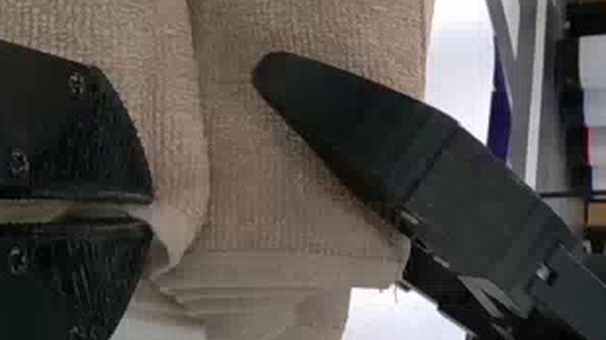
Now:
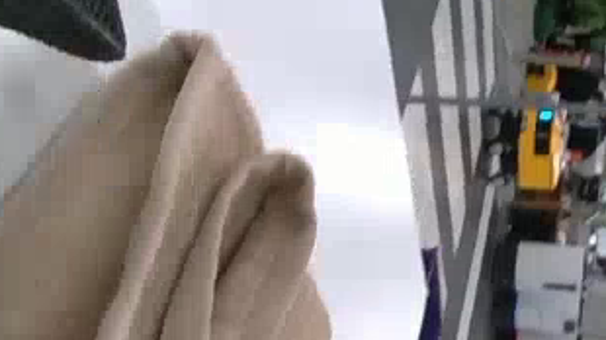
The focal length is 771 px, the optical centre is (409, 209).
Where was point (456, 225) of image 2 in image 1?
[512, 25]
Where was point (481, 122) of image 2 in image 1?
out of view
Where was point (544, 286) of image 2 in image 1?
out of view
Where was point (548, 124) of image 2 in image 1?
out of view
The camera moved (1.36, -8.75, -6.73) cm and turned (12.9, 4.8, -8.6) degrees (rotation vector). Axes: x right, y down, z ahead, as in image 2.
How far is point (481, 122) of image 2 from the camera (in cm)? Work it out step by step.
Same point in image 1: out of view, so can't triangulate
Estimated depth ≈ 739.6 cm
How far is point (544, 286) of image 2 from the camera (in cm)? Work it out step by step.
Same point in image 1: out of view, so can't triangulate
Estimated depth ≈ 895.6 cm
